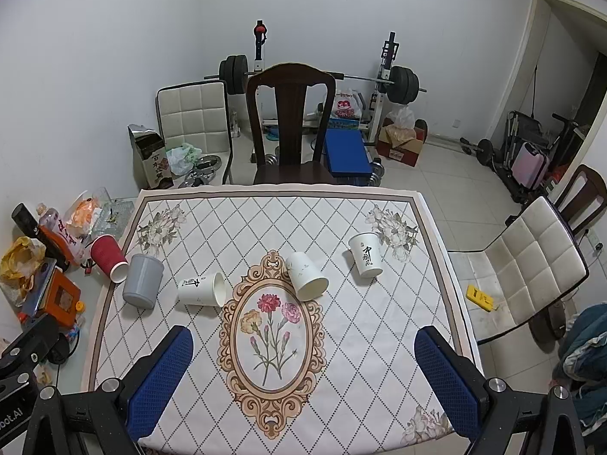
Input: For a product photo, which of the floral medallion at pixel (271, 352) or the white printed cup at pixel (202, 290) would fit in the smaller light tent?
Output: the white printed cup
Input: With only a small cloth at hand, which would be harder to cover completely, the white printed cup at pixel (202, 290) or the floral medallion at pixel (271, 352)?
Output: the floral medallion
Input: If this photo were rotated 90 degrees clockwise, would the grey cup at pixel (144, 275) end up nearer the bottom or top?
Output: top
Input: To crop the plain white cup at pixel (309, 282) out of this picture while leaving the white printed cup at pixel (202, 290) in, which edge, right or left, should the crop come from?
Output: right
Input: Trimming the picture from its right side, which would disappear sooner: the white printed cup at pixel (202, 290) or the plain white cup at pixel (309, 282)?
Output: the plain white cup
